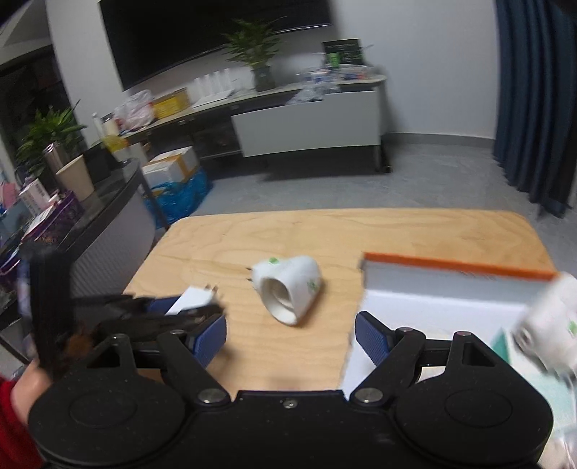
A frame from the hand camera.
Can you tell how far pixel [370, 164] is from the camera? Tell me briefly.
Pixel [370, 164] lies at roughly 125.4 centimeters from the camera.
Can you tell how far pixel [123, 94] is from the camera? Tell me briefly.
Pixel [123, 94] lies at roughly 136.9 centimeters from the camera.
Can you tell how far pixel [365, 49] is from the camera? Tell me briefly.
Pixel [365, 49] lies at roughly 104.2 centimeters from the camera.
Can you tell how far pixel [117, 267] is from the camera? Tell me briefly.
Pixel [117, 267] lies at roughly 54.1 centimeters from the camera.
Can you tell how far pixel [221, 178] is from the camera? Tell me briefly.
Pixel [221, 178] lies at roughly 144.2 centimeters from the camera.
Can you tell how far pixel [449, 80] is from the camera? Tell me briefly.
Pixel [449, 80] lies at roughly 103.1 centimeters from the camera.
